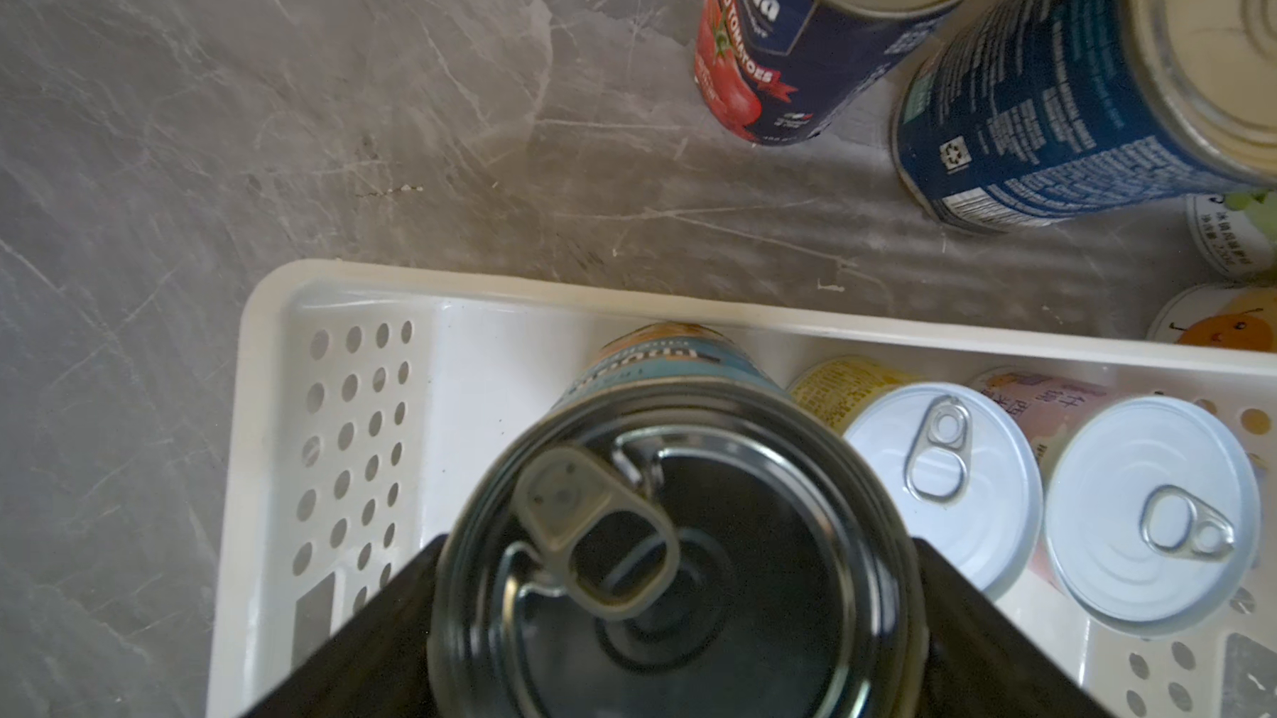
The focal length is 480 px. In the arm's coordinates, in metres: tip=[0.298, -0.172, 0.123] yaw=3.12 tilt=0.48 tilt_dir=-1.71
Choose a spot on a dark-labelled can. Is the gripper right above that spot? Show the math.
Dark-labelled can: at (1151, 77)
Spot straight below the gripper: (669, 562)
Error right in the image ≈ 0.114 m
Error up in the image ≈ 0.096 m
Image right, in the arm's axes = (cos(yaw), sin(yaw)) = (cos(3.12), sin(3.12)) = (-1.000, 0.022)
Image up, in the arm's axes = (-sin(yaw), cos(yaw)) = (-0.022, -1.000)
Move = error right × image right + error up × image up = 0.114 × (-1.000, 0.022) + 0.096 × (-0.022, -1.000) = (-0.116, -0.093) m
Target = tip + move = (0.298, -0.172) + (-0.116, -0.093) = (0.182, -0.265) m
Distance to move = √((-0.116)² + (-0.093)²) = 0.149 m
Lined up (within 0.02 m)? 0.149 ≥ 0.02, so no
